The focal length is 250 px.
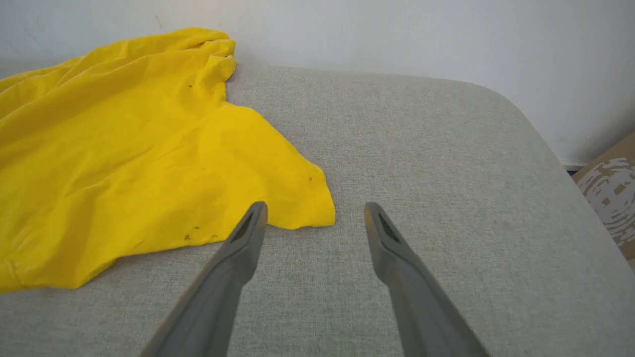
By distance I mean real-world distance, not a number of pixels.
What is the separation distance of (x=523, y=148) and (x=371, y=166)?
0.188 meters

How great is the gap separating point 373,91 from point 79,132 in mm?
304

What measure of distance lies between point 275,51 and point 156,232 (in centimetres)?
39.6

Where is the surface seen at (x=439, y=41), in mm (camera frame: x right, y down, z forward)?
(217, -240, 422)

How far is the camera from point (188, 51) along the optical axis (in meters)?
0.301

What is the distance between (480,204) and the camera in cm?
20.5

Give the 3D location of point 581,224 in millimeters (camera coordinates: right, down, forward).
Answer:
(238, 42, 208)

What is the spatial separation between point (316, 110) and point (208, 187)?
140 mm

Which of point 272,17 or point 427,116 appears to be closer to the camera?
point 427,116

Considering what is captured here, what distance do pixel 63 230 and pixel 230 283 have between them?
152 millimetres

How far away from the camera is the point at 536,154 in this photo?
10.27 inches

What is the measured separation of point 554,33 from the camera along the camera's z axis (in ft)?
1.308

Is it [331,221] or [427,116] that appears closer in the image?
[331,221]

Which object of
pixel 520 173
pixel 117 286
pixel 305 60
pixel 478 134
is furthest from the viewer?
pixel 305 60

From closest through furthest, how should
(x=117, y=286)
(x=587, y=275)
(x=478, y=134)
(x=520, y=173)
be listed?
1. (x=117, y=286)
2. (x=587, y=275)
3. (x=520, y=173)
4. (x=478, y=134)

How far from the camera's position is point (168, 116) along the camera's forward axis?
229mm

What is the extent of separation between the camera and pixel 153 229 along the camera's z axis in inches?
6.09

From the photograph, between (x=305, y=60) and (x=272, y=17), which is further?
(x=305, y=60)

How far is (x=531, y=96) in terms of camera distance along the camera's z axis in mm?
502

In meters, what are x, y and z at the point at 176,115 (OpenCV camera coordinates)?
(-0.132, -0.060, 0.231)

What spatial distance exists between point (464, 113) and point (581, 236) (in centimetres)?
16.5

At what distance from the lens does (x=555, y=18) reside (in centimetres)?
37.8

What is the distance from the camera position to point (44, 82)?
231 mm
